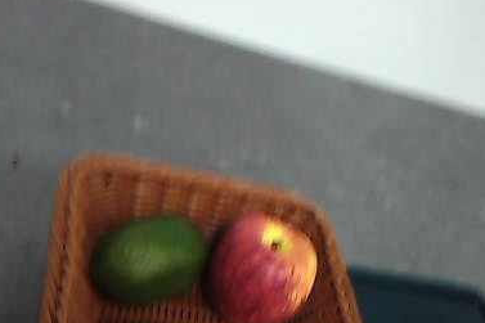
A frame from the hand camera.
**Question:** Scanning this image right to left, as in Arabic, would you reach the green fruit near (148,260) before or after the centre?
a. before
b. after
**Answer:** b.

**Question:** If a person looks straight into the lens, is the green fruit near (148,260) on their left side relative to the red-and-yellow apple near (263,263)?
a. no
b. yes
**Answer:** a.

